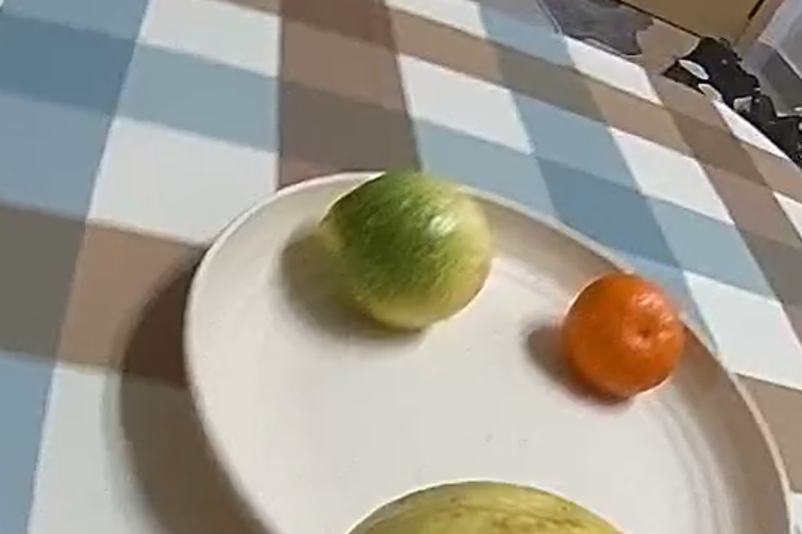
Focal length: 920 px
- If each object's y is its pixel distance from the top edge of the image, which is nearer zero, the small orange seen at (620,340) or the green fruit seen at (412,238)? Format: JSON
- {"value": "the green fruit"}
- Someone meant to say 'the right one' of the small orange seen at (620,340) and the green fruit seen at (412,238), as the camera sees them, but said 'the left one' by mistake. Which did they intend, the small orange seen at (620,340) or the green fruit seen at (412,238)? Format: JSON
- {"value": "the small orange"}
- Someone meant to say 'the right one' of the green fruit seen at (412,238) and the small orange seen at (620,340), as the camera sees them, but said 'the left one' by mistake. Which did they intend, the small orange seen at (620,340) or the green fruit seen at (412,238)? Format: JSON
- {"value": "the small orange"}
